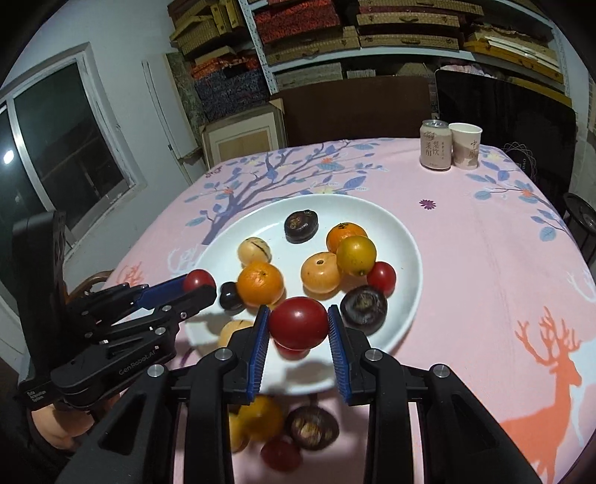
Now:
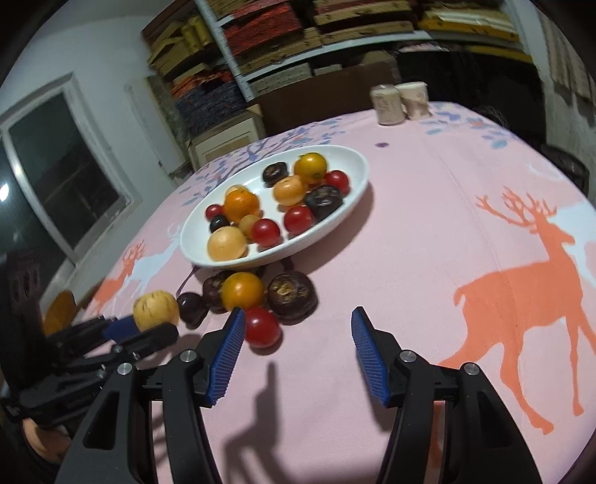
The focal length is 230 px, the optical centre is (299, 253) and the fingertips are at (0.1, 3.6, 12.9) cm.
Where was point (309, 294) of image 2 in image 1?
[332, 437]
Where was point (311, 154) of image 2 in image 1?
[357, 234]
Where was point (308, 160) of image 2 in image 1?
[354, 248]
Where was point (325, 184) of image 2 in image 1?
[368, 285]
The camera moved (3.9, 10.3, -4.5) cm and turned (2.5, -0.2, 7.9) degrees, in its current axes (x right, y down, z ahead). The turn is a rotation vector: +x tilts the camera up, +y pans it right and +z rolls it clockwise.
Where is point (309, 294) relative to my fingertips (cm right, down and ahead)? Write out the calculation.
Same point in image 1: (332, 437)
Lens distortion: too large to triangulate
Depth by eye ≈ 16.8 cm
Right of the camera = (x - centre x) * depth / focal length = (309 - 299) * 16.8 / 230 = 0.7 cm
Down from the camera = (y - centre y) * depth / focal length = (294 - 253) * 16.8 / 230 = 3.0 cm
Offset = (right, down, depth) - fingertips = (0.7, 3.0, 16.8) - (0.1, 3.6, 12.9) = (0.6, -0.6, 3.9) cm
Between the fingers? no
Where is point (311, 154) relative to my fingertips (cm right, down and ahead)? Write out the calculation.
Same point in image 1: (357, 234)
Lens distortion: too large to triangulate
Depth by eye ≈ 24.3 cm
Right of the camera ≈ 1.4 cm
Down from the camera ≈ -11.3 cm
Offset = (right, down, depth) - fingertips = (1.4, -11.3, 24.3) - (0.1, 3.6, 12.9) = (1.3, -14.9, 11.4) cm
Between the fingers? no
